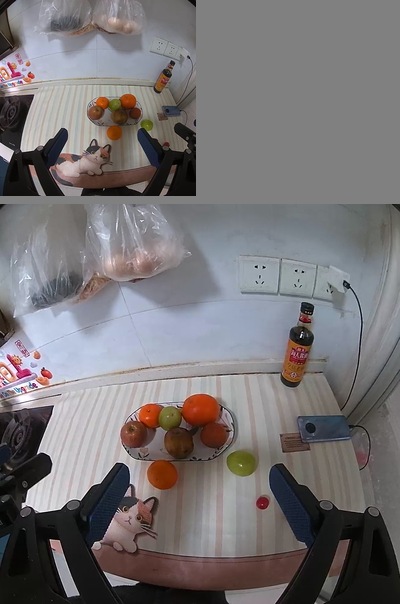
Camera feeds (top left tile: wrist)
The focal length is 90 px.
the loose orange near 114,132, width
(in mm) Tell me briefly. About 65mm, judging by the image.
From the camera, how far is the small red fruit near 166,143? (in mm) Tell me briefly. About 353mm.
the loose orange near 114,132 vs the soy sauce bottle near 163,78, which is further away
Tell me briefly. I think the soy sauce bottle.
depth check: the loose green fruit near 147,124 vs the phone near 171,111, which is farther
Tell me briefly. The phone is farther.
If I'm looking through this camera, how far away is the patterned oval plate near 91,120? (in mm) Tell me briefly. The depth is 410mm.
